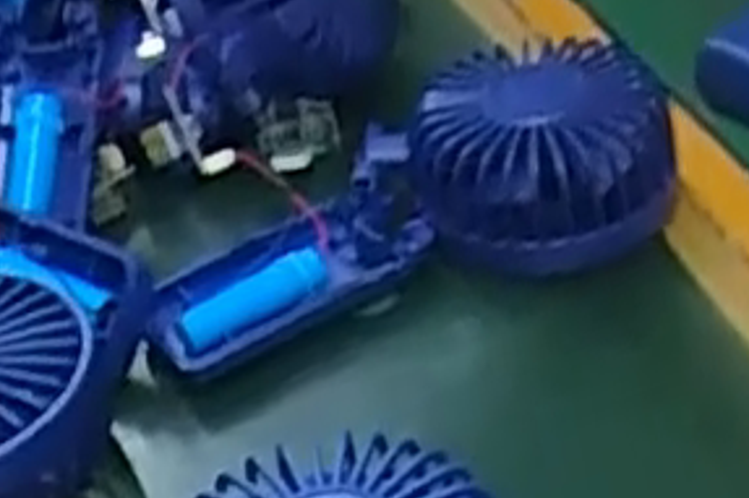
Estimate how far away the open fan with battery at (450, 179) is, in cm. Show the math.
Opposite edges: (154, 295), (674, 138)
Real span ≈ 17.1 cm
Span in pixels = √((674 - 154)² + (295 - 138)²) = 543 px
Focal length ≈ 1600 px
Distance = focal length · real span / span in pixels = 1600 · 17.1 / 543 = 50.4 cm
